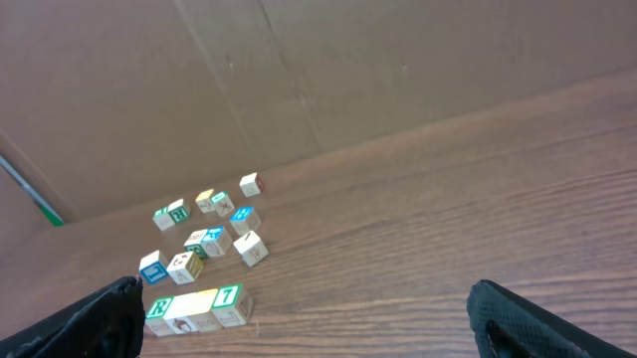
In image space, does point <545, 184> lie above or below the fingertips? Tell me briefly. Point <545, 184> appears above the fingertips in the image.
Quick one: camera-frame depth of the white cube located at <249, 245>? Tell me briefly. Maybe 40.9 cm.
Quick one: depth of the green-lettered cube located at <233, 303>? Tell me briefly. Maybe 32.7 cm.
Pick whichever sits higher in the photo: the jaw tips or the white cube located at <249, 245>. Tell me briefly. The white cube located at <249, 245> is higher in the photo.
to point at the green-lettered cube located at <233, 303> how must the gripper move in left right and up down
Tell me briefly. Translate 8.5 cm to the left and 18.1 cm down.
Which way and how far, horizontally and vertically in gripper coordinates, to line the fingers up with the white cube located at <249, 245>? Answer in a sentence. Move the gripper 8.6 cm to the left and 17.7 cm down.
